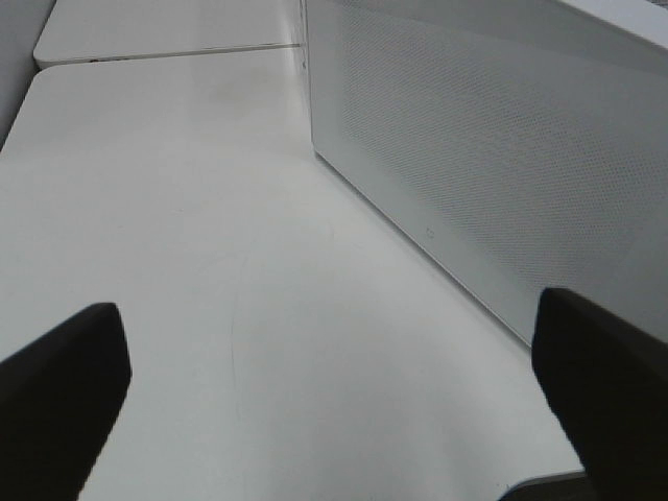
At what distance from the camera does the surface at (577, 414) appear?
About 10.6 cm
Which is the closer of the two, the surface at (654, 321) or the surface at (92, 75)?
The surface at (654, 321)
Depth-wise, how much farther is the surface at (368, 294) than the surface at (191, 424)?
About 6.9 cm
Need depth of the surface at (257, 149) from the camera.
About 56.2 cm
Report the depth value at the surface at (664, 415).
About 8.1 cm
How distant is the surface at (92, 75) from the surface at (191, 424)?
About 50.3 cm
